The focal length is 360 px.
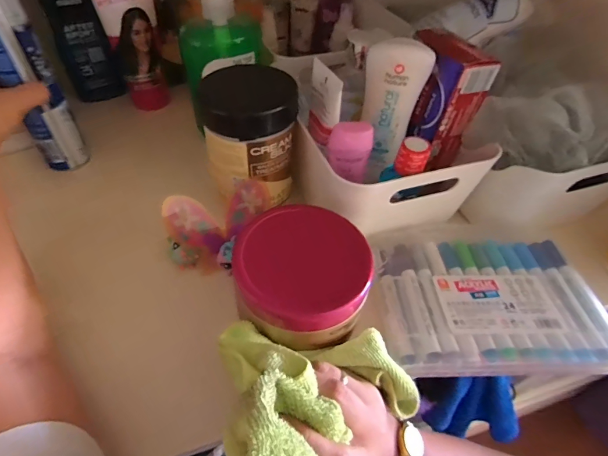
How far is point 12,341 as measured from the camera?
22.1 centimetres

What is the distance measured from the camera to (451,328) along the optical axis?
0.975ft

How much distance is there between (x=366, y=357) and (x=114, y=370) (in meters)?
0.267

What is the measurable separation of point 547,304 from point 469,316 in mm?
69

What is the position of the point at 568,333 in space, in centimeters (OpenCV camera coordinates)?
(20.9, 8.4, 30.2)

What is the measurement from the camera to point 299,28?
0.601 meters

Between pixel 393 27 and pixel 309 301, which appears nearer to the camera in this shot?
pixel 309 301

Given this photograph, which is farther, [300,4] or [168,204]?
[300,4]

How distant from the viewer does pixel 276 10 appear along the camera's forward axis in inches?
23.56

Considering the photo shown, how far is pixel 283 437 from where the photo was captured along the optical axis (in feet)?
0.516

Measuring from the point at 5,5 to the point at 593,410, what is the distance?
1.433m

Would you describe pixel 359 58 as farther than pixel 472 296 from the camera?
Yes

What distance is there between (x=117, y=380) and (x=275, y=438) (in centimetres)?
27.9

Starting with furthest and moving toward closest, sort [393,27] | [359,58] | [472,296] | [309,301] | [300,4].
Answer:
1. [300,4]
2. [393,27]
3. [359,58]
4. [472,296]
5. [309,301]

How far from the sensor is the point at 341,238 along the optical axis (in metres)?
0.291

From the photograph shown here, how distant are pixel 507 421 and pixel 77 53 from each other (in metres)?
0.775

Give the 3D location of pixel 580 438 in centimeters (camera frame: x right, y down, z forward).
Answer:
(76.0, 58.2, 105.1)

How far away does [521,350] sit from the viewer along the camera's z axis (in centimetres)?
29.4

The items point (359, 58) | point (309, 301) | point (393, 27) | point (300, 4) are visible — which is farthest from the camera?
point (300, 4)

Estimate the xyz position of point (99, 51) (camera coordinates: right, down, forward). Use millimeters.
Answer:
(-301, -259, 504)

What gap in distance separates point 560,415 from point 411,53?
47.82 inches

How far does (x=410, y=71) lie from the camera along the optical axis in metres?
0.326

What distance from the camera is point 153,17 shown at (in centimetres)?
46.9
